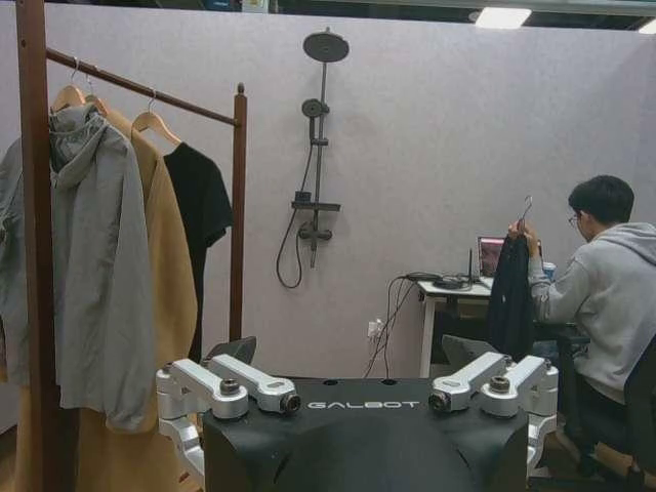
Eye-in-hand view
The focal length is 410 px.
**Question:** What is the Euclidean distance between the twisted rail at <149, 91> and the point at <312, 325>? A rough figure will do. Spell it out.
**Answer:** one hundred sixty-two centimetres

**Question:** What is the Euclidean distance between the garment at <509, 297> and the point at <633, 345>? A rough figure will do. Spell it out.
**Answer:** thirty-nine centimetres

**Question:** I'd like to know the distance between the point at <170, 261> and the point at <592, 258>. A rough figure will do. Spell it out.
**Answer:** one hundred twenty-nine centimetres

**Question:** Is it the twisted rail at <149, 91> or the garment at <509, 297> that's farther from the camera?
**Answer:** the garment

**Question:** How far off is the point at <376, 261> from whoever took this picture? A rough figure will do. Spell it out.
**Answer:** two hundred thirty-four centimetres

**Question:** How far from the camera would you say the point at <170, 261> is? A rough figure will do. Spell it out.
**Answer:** ninety-one centimetres

